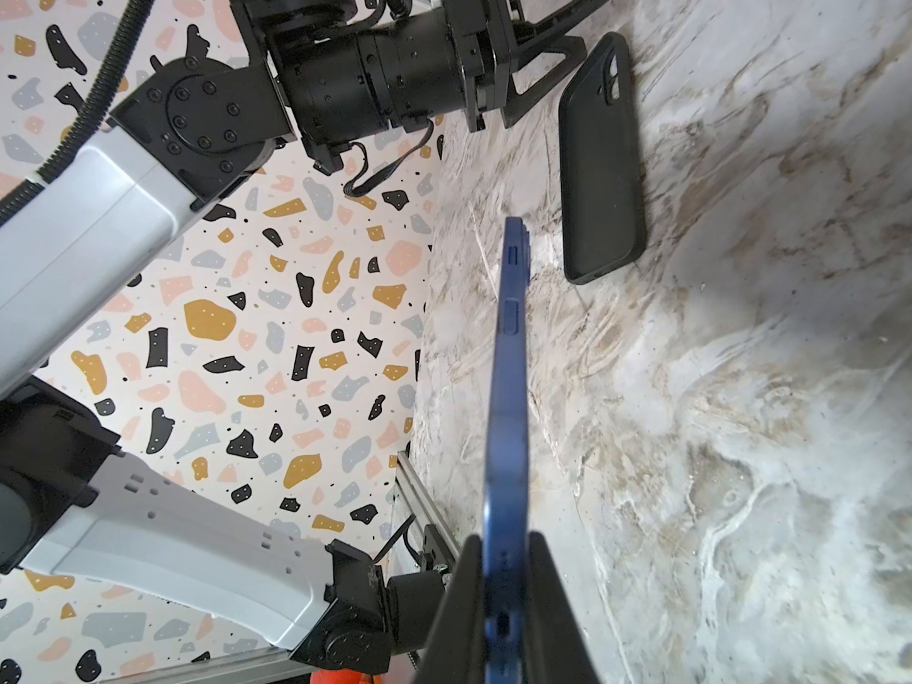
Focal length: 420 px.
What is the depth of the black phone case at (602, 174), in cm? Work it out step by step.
True size ≈ 15.6 cm
Edge pixels: (597, 44), (606, 272)
Size in the image = √((606 - 597)² + (272 - 44)²) = 228 px
Depth = focal length × true size / size in the image = 420 × 15.6 / 228 = 28.7 cm
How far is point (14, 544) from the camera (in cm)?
24.2
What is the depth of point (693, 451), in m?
0.205
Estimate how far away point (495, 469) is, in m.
0.069
